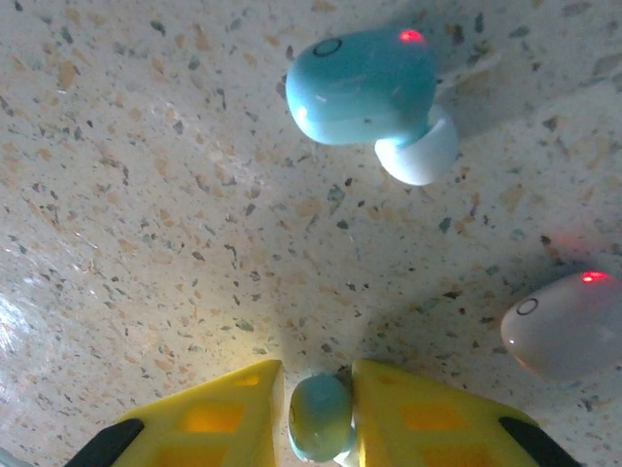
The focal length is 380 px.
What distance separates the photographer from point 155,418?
64 millimetres

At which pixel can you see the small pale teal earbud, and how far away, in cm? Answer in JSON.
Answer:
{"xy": [322, 415], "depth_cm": 8.2}

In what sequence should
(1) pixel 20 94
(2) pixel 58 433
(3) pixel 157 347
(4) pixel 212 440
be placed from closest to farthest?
(4) pixel 212 440
(1) pixel 20 94
(3) pixel 157 347
(2) pixel 58 433

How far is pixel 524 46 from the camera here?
55 millimetres

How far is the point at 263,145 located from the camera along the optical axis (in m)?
0.07

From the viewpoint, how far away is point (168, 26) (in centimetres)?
6.5

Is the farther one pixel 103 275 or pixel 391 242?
pixel 103 275

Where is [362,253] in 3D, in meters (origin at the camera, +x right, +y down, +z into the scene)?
(0.010, 0.003, 0.076)

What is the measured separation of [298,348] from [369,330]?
0.061ft

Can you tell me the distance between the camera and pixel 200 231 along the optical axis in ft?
0.27

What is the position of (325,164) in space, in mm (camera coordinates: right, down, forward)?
(2, -13, 70)

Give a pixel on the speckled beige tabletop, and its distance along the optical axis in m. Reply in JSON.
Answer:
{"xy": [145, 194], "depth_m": 0.082}

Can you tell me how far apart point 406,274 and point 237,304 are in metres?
0.04

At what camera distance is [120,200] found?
0.276 ft

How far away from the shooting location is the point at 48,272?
0.10 meters

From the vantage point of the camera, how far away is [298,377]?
0.315 ft

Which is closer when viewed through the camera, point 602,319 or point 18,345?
point 602,319

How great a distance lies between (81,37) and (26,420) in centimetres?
14.1

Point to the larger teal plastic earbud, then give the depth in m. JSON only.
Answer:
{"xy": [359, 87], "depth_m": 0.050}

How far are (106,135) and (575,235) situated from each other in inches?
3.59
